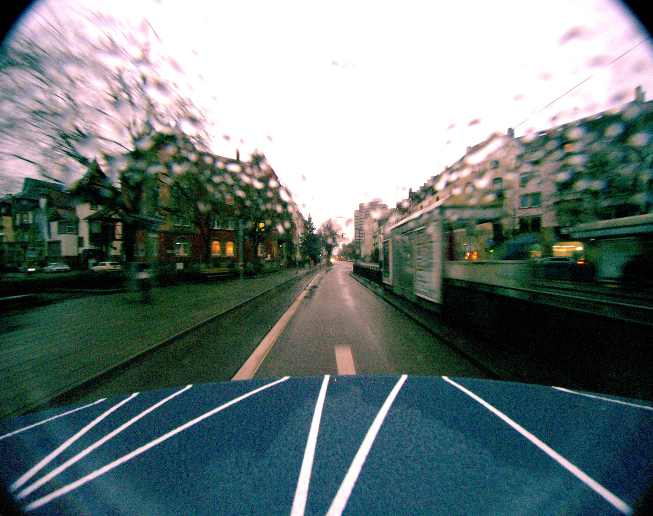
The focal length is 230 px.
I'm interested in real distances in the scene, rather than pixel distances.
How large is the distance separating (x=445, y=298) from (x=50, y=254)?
2536 inches

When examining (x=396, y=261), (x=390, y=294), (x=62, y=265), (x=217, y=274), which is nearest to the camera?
(x=396, y=261)

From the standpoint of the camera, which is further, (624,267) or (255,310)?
(624,267)

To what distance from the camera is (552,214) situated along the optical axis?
32.1 metres

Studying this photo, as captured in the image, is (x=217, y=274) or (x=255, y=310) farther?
(x=217, y=274)

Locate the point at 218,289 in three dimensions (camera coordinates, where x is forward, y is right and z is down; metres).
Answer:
(12.02, -5.73, 1.50)

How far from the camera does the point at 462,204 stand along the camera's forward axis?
510 centimetres

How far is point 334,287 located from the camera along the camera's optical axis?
13120 mm

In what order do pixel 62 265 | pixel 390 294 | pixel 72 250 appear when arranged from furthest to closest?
pixel 72 250 > pixel 62 265 > pixel 390 294

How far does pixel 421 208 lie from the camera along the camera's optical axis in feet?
180

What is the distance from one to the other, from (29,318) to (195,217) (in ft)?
96.0

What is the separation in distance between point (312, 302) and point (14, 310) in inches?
327

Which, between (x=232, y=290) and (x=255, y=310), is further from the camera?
(x=232, y=290)

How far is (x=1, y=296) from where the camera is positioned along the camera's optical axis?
5.67 metres

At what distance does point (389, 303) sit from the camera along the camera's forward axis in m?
7.91

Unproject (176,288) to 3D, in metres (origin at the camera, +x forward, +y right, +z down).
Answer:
(11.82, -7.77, 1.46)

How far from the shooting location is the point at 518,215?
113 feet

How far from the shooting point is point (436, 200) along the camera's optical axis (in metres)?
47.5

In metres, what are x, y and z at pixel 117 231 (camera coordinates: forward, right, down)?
(40.28, -36.97, -5.04)

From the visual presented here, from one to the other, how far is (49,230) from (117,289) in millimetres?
49959

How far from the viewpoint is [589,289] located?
10.2 meters

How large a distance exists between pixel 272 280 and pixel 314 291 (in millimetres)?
6154

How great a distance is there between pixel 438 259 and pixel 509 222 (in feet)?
130
